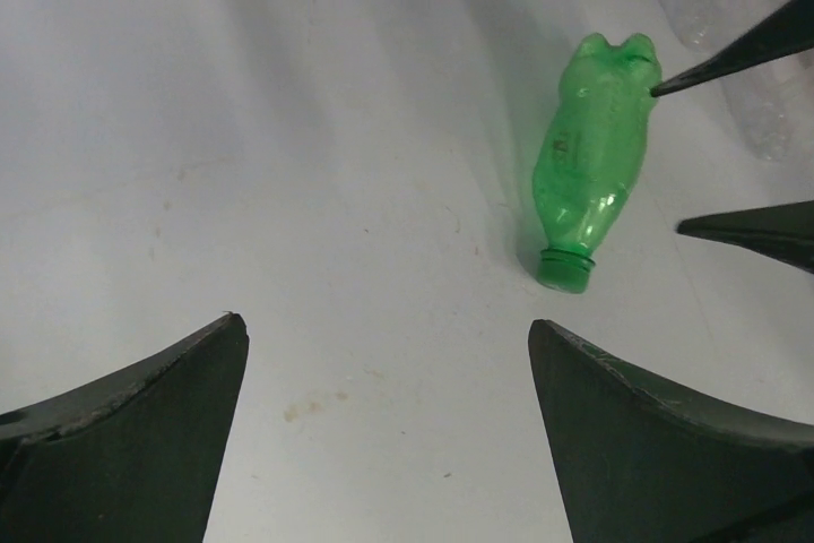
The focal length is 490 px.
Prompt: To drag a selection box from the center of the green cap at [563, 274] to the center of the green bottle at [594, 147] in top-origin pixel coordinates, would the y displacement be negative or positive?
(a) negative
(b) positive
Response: a

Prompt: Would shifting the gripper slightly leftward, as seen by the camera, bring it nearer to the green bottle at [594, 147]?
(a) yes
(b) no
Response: b

